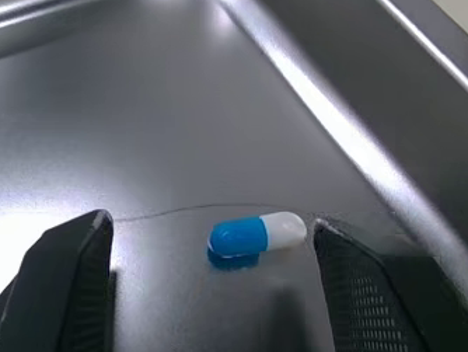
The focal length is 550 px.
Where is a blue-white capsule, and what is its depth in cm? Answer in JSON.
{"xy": [247, 237], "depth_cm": 10.9}
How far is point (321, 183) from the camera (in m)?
0.124
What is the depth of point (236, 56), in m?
0.142
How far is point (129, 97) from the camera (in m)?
0.133
